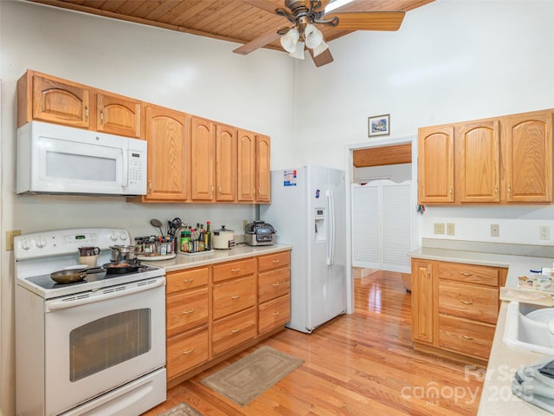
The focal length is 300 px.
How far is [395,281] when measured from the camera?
551 centimetres

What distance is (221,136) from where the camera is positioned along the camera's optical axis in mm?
3000

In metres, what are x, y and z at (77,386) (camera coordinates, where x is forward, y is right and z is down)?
(1.70, -1.14, 1.02)

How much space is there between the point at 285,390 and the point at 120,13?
130 inches

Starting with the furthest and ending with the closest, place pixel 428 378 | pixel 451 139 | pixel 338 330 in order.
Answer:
pixel 338 330 > pixel 451 139 > pixel 428 378

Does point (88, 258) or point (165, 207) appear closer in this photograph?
point (88, 258)

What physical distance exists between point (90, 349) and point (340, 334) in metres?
2.36

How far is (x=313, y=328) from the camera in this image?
326 centimetres

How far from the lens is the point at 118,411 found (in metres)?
1.86

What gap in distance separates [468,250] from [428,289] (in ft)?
2.11

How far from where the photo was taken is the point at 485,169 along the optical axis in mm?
2650

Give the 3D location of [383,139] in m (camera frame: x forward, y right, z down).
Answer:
(3.51, 1.25, -0.81)

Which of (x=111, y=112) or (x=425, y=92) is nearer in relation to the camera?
(x=111, y=112)

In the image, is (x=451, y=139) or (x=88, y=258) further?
(x=451, y=139)

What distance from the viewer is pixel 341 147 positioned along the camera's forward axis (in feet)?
12.7

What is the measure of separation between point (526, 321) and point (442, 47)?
294 cm

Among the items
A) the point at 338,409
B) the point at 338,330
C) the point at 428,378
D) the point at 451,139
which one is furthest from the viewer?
the point at 338,330

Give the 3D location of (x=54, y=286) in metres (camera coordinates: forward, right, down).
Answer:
(1.70, -1.27, 0.45)

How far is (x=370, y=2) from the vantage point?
298 centimetres

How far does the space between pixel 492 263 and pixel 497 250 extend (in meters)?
0.52

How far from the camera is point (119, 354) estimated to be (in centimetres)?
190

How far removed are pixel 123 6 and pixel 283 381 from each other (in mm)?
3259

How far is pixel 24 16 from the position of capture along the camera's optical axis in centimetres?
205
